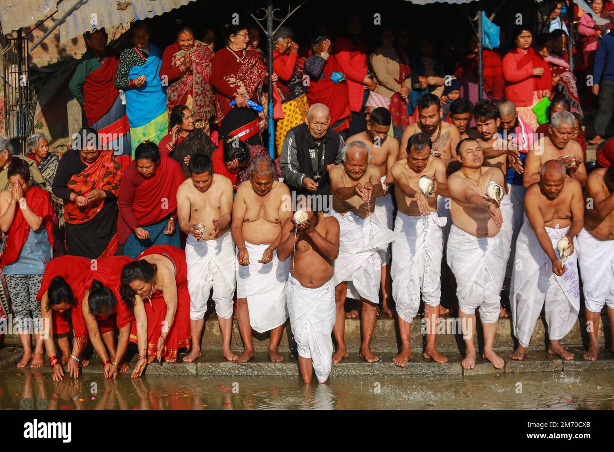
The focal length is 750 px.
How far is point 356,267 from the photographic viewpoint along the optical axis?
7473 mm

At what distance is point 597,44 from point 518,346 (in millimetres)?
5137

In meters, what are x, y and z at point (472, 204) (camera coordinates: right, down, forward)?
(1.63, -0.21, 7.39)

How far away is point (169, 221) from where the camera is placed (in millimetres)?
7902

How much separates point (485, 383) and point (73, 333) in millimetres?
4176

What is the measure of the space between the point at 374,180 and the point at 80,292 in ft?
10.2

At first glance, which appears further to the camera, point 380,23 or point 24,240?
point 380,23

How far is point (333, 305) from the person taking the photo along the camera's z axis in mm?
7160

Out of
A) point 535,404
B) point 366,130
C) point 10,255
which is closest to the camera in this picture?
point 535,404

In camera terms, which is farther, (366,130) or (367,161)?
(366,130)

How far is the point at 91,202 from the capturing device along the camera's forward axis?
7934 mm

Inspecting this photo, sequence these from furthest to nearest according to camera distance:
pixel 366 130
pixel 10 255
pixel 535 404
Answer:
pixel 366 130, pixel 10 255, pixel 535 404

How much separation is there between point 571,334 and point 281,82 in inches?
174

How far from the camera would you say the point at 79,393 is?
275 inches

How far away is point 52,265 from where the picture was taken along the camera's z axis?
7.45m

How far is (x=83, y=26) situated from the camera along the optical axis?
324 inches

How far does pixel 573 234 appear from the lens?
24.3 feet

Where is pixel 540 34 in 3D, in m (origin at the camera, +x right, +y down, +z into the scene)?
(3.05, -2.50, 9.81)

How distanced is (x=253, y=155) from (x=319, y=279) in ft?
6.41

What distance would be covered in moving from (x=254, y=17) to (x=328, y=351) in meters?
3.94

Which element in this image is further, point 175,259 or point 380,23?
point 380,23

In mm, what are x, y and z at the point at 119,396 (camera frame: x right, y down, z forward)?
(-1717, 1557, 6867)

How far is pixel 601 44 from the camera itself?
10000mm
